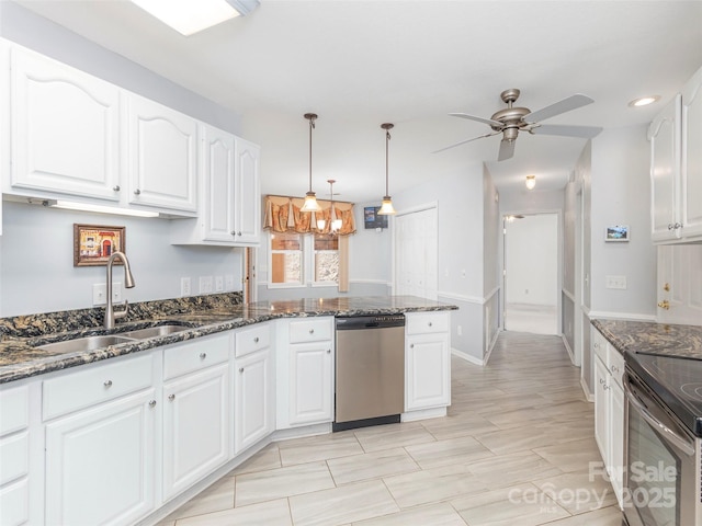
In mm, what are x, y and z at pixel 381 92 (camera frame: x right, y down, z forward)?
(216, -1219, 2566)

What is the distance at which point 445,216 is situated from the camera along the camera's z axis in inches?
201

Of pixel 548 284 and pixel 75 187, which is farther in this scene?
pixel 548 284

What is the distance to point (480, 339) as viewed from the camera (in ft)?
14.6

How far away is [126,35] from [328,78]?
1155 millimetres

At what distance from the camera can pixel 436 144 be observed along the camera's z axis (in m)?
3.72

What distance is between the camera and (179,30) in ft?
5.80

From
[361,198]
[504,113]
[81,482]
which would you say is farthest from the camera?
[361,198]

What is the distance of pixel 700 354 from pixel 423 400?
1.79 m

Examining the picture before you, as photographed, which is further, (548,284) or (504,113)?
(548,284)

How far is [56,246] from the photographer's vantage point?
1889 mm

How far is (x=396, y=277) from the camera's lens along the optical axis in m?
6.60

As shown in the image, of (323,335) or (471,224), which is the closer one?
(323,335)

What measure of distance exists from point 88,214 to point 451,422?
292 centimetres

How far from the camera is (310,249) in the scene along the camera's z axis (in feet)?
22.5

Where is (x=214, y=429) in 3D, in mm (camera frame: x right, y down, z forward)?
(-771, 938, 2027)

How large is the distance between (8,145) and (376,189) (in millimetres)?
4903

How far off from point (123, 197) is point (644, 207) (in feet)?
12.8

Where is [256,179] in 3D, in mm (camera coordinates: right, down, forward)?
(-741, -655, 2805)

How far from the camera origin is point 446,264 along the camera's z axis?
5098 millimetres

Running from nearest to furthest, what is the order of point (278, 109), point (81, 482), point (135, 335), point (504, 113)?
1. point (81, 482)
2. point (135, 335)
3. point (504, 113)
4. point (278, 109)

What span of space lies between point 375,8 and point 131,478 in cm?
243

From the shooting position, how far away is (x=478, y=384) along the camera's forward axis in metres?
3.81
